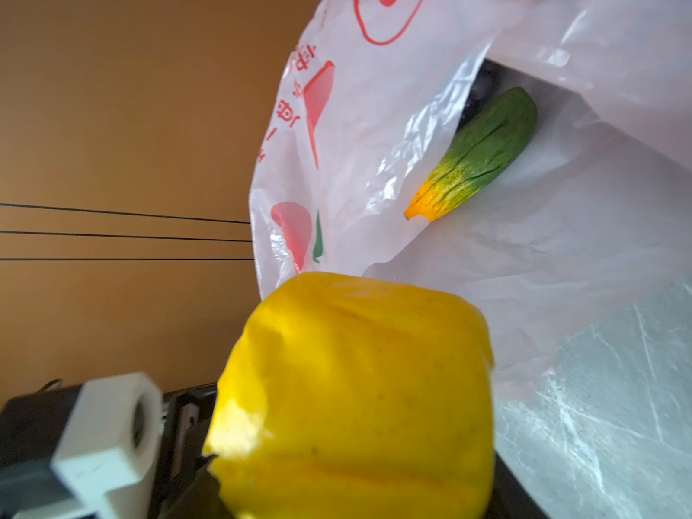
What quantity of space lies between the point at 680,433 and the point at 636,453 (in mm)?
27

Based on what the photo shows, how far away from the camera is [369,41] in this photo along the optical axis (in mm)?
136

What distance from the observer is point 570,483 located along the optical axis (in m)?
0.06

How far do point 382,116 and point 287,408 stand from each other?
12.0 cm

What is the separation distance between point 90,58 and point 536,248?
516 millimetres

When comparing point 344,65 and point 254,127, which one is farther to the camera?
point 254,127

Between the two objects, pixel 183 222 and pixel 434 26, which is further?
pixel 183 222

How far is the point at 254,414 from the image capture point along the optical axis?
6.5cm

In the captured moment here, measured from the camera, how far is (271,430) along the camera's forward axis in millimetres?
63

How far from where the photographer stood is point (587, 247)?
0.630 ft

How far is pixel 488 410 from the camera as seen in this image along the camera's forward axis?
0.219 feet

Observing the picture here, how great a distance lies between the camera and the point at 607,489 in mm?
184

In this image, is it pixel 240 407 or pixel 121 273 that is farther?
pixel 121 273

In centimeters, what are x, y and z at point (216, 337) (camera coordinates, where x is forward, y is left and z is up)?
(63.9, 27.2, -15.4)

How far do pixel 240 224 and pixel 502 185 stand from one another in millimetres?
443

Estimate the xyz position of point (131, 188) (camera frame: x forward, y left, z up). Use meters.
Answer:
(0.440, 0.308, 0.096)

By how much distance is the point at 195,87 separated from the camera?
0.41 m

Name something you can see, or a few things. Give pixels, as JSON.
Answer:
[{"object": "yellow fruit", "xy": [353, 395]}]
